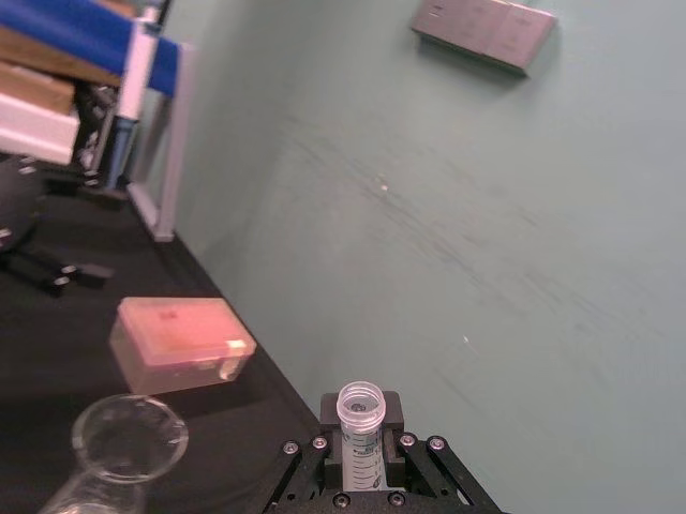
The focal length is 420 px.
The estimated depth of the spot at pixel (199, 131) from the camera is 126.6 cm.
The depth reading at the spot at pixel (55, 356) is 37.5 cm.
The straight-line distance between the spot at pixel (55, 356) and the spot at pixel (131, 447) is 23.8 cm.
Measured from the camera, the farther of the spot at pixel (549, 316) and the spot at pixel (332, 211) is the spot at pixel (332, 211).
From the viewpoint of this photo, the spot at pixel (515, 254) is 68.6 cm away.
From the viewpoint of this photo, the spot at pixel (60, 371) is 36.5 cm away.
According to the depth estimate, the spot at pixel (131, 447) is 19.8 cm from the camera.
